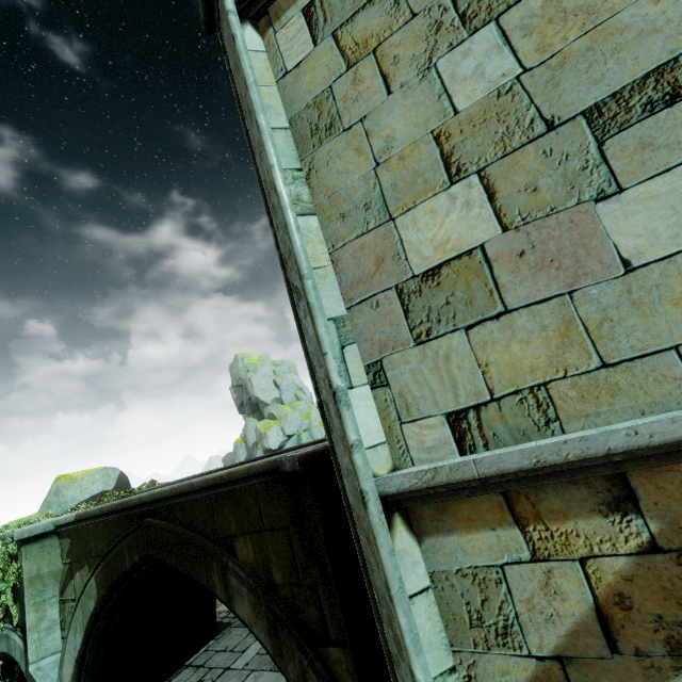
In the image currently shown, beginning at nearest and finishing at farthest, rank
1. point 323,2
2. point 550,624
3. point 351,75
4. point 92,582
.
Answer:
point 550,624 < point 351,75 < point 323,2 < point 92,582

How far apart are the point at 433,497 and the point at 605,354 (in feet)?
4.22

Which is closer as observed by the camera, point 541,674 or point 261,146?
point 541,674

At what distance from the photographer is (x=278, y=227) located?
9.87ft

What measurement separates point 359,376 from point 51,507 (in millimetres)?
19356

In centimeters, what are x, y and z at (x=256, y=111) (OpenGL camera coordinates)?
(-71, 193, -287)

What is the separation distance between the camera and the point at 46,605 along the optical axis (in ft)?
28.2

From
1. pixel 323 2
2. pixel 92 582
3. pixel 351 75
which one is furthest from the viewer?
pixel 92 582

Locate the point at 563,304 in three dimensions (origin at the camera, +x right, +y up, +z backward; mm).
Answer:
(1257, 208, -1930)

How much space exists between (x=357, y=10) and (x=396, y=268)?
218 centimetres

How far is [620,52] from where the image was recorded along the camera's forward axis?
1.89m

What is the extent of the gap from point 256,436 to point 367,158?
1769 inches

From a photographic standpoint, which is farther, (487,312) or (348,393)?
(348,393)

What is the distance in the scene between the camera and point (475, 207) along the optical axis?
2.19 metres

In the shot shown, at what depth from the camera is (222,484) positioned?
20.4 feet

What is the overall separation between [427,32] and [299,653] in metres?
7.56

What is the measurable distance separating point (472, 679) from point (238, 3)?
562cm

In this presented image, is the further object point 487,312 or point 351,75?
point 351,75

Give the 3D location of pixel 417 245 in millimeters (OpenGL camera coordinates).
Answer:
(527, 660, -2359)

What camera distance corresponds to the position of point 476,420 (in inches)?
82.5

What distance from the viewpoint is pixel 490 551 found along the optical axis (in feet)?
6.58

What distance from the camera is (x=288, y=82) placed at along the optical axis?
304 cm

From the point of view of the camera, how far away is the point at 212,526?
6.38 m
